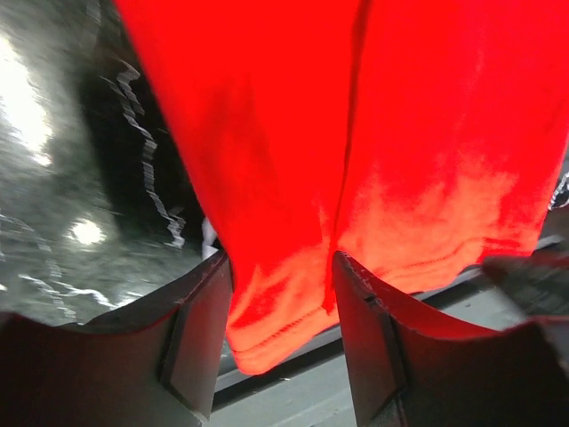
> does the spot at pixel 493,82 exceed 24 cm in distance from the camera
No.
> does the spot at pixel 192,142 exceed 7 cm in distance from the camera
Yes.
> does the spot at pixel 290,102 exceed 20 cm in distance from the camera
No.
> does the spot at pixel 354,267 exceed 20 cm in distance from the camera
No.
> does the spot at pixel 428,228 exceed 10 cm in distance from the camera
Yes.
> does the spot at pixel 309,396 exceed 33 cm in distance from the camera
No.
